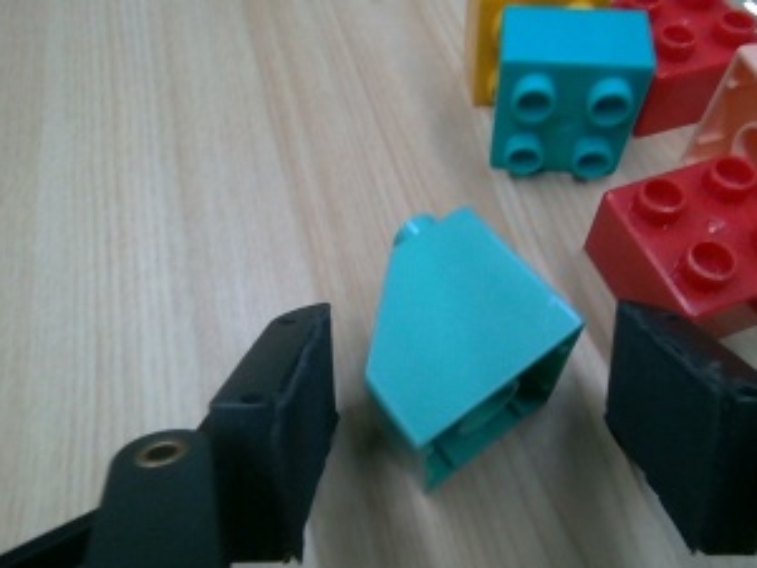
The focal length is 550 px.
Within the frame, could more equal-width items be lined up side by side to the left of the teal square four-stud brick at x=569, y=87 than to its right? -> yes
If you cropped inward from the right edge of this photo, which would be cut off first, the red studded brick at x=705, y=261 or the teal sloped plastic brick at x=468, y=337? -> the red studded brick
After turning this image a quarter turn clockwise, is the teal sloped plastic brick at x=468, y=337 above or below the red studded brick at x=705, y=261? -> above
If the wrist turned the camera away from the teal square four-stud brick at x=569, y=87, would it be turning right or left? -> left
